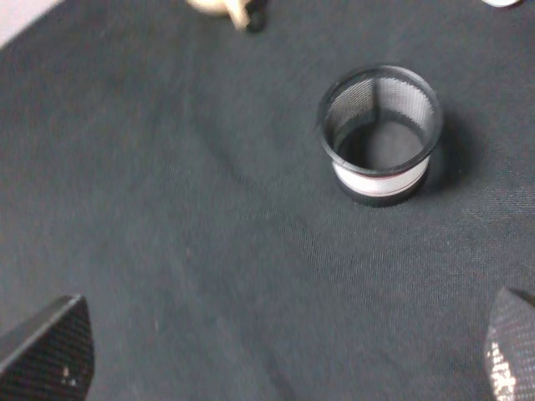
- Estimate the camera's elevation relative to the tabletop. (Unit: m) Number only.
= 0.436
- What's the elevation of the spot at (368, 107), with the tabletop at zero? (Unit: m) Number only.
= 0.044
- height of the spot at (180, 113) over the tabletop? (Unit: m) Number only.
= 0.000
